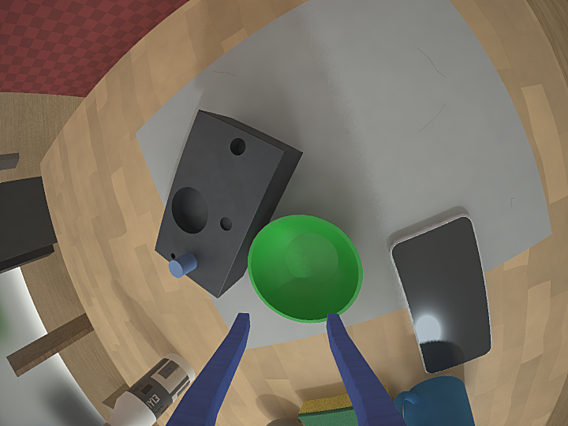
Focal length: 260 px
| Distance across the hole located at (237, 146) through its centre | 1.2 centimeters |
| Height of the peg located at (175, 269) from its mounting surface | 1.9 centimeters |
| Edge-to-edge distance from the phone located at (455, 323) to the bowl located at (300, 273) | 2.9 centimeters |
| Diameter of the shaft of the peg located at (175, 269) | 1.5 centimeters |
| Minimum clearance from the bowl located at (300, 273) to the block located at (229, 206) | 0.3 centimeters |
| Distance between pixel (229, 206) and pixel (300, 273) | 9.1 centimeters |
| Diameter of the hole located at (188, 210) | 3.8 centimeters |
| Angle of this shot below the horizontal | 69 deg |
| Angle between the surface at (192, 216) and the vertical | 90 deg |
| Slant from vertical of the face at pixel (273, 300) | 15 deg |
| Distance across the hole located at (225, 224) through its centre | 1.0 centimeters |
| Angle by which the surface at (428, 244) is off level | 0 deg |
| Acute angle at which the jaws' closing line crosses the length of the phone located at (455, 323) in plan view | 64 deg |
